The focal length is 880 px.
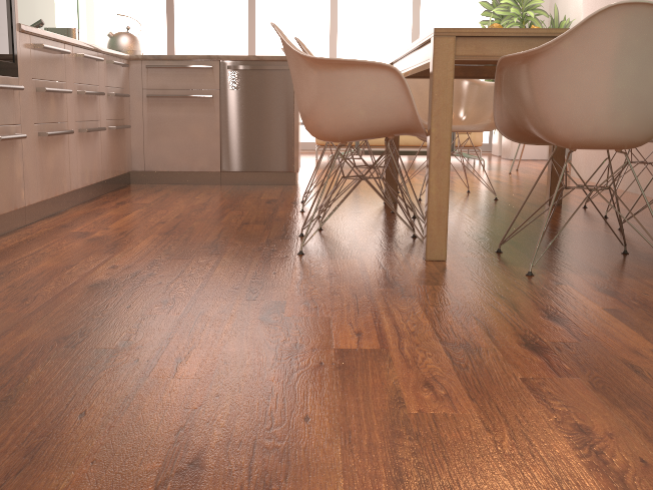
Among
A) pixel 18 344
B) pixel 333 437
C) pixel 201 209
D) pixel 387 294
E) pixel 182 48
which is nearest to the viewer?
pixel 333 437

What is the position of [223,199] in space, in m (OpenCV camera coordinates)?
(-0.61, -0.27, 5.28)

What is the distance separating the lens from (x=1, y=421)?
1.50 m

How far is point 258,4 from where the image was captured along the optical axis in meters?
11.1

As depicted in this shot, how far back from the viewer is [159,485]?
4.11 feet

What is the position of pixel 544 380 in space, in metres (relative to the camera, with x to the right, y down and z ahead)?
(0.44, 0.27, 1.80)

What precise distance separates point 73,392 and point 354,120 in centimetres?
187

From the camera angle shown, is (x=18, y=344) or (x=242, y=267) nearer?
(x=18, y=344)

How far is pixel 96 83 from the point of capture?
5.29 m

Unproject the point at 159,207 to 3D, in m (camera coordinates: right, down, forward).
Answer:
(-0.91, -0.20, 4.82)

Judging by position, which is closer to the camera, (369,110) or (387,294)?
(387,294)

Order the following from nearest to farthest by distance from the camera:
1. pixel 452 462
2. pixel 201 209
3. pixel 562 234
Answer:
1. pixel 452 462
2. pixel 562 234
3. pixel 201 209

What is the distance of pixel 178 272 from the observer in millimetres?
2928

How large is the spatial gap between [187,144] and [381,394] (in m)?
4.82

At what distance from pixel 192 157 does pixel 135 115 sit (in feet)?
1.62

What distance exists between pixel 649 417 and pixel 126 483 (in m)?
0.93

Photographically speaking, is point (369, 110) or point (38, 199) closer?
point (369, 110)

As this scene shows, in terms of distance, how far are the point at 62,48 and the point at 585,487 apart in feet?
12.5

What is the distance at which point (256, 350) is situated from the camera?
6.51ft

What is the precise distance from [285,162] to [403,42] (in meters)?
5.41

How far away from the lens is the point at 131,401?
162 cm

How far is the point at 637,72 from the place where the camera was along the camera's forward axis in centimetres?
283

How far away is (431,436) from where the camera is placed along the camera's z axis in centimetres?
147
